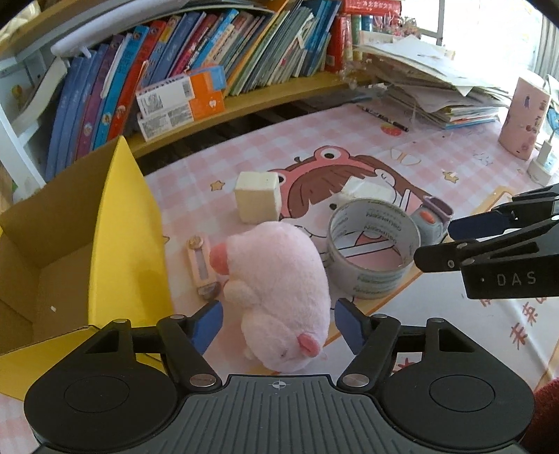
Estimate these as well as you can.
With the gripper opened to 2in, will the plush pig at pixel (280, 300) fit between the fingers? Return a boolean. false
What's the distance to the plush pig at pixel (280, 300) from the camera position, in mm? around 160mm
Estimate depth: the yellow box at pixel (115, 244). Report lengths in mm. around 151mm
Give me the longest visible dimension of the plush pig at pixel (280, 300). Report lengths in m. around 0.100m
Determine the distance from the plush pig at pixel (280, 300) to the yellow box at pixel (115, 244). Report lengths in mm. around 116mm
